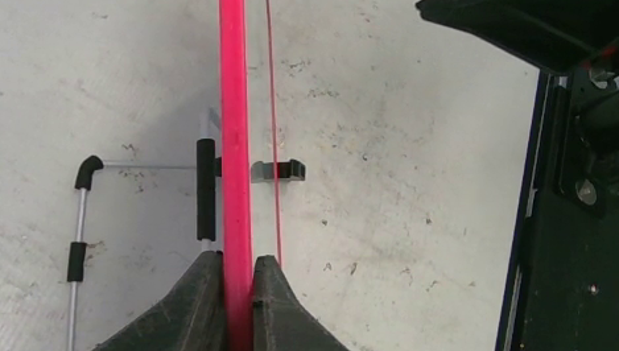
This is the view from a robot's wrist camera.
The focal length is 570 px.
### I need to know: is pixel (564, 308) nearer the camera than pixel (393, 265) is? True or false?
false

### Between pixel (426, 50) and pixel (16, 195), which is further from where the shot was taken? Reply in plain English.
Measured from the camera, the farther of pixel (16, 195) and pixel (426, 50) is pixel (426, 50).

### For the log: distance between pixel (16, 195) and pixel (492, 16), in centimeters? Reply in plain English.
distance from pixel (16, 195) to pixel (492, 16) is roughly 30.5 cm

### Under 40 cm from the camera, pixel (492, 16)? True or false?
true

